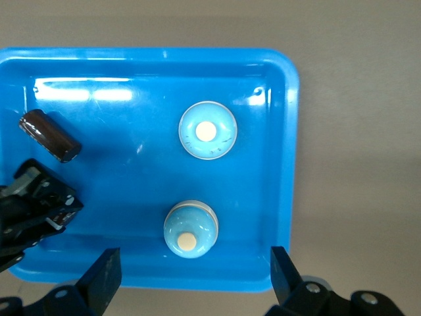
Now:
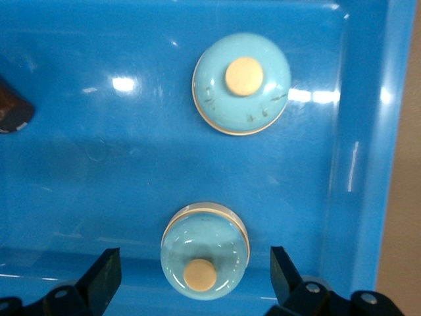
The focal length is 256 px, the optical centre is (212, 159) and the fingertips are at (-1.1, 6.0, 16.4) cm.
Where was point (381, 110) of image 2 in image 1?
[285, 145]
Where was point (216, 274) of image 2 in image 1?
[196, 240]
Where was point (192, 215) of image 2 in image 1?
[182, 208]
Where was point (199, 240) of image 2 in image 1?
[186, 222]
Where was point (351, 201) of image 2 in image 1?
[274, 194]
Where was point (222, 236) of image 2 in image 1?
[200, 219]
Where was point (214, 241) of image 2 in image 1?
[195, 222]
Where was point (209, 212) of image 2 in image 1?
[192, 206]
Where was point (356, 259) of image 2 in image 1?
[279, 226]
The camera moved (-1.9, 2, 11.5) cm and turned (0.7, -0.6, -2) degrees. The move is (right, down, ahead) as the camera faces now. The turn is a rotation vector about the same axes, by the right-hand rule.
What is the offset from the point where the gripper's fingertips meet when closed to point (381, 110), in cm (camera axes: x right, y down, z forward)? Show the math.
Match in image 1: (285, 145)
Lens distortion: small
With the camera's turn undone = (285, 145) rotated by (-0.7, 0.6, 2) degrees = (288, 151)
Parallax in x = 288 - 381 = -93 px
Pixels from centre = 288 - 212 = 76 px
Depth = (focal length × move right - pixels from centre × move ahead) / parallax = (256 × (-1.9) - 76 × 11.5) / (-93) = (-486.4 - 874) / (-93) = -1360.4 / (-93) = 14.6 cm
Right of the camera ≈ 9.8 cm
Down from the camera ≈ -2.8 cm
From the fingertips = (right, down, depth) - fingertips = (9.8, -2.8, 14.6) - (-1.1, 6.0, 16.4) = (10.9, -8.8, -1.8) cm
If I closed now, would that point be between the fingertips? no
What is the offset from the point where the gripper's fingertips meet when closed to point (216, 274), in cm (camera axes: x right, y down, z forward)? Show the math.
Match in image 1: (196, 240)
Lens distortion: small
With the camera's turn undone = (196, 240) rotated by (-0.7, 0.6, 2) degrees = (196, 243)
Parallax in y = 243 - 274 = -31 px
Pixels from centre = 243 - 159 = 84 px
Depth = (focal length × move down - pixels from centre × move ahead) / parallax = (256 × 2 - 84 × 11.5) / (-31) = (512 - 966) / (-31) = -454 / (-31) = 14.6 cm
Right of the camera = (x - centre x) × depth / focal length = (216 - 212) × 14.6 / 256 = 0.2 cm
Down from the camera = (y - centre y) × depth / focal length = (274 - 159) × 14.6 / 256 = 6.6 cm
From the fingertips = (right, down, depth) - fingertips = (0.2, 6.6, 14.6) - (-1.1, 6.0, 16.4) = (1.3, 0.6, -1.8) cm
If I closed now, would that point be between the fingertips? yes
